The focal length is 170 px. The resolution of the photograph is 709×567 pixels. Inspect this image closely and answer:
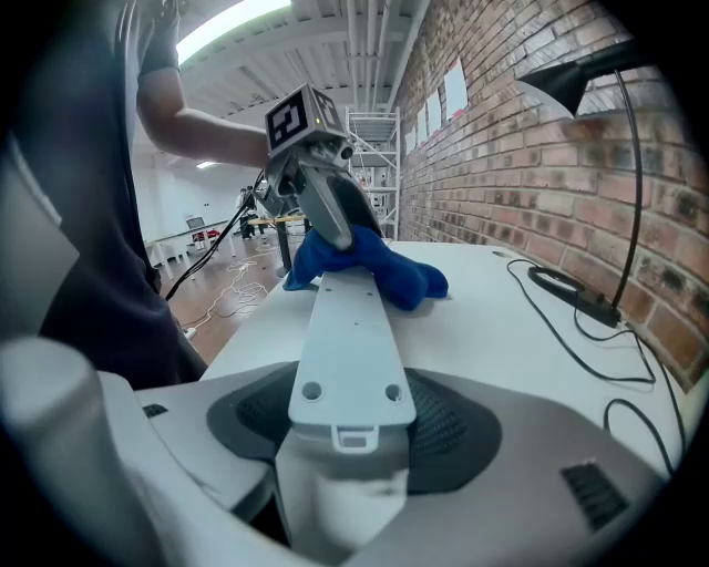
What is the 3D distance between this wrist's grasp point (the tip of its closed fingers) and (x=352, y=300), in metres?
0.044

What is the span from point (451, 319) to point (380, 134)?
2.757 meters

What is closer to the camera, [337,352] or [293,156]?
[337,352]

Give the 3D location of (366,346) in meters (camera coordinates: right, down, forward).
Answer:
(0.008, 0.040, 0.098)

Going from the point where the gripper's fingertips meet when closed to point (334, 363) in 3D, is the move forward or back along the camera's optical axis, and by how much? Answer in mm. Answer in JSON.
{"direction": "back", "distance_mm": 20}

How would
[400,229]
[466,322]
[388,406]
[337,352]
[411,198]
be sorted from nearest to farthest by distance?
[388,406] → [337,352] → [466,322] → [411,198] → [400,229]

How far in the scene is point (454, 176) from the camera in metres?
0.699

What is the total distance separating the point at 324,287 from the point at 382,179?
2891mm

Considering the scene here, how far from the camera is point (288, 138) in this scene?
12.7cm

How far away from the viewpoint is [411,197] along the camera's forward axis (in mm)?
1452

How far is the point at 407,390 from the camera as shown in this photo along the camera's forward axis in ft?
0.234

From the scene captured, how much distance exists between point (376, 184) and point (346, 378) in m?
3.004

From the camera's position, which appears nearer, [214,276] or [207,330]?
[207,330]

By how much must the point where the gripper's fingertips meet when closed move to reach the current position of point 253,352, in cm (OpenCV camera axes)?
(-8.0, 1.0, 1.9)

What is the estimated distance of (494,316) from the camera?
6.29 inches

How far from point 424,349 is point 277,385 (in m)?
0.117

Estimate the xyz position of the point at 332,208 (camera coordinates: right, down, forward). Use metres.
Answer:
(-0.020, -0.072, 0.158)

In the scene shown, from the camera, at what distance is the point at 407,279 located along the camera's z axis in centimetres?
17.0

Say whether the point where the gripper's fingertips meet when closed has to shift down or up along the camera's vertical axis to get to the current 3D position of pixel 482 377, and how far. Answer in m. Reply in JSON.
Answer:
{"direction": "down", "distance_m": 0.022}

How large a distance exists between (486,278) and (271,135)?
369 millimetres

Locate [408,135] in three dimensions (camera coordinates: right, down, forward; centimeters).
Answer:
(54.6, -144.1, 130.3)

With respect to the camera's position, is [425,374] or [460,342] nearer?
[425,374]

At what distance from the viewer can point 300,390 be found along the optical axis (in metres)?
0.068

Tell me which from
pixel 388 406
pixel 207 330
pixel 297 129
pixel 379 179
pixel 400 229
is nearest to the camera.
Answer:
pixel 388 406

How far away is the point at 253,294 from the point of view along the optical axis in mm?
1616

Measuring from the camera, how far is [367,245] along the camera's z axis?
0.174 m

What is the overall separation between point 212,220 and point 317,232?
5353 millimetres
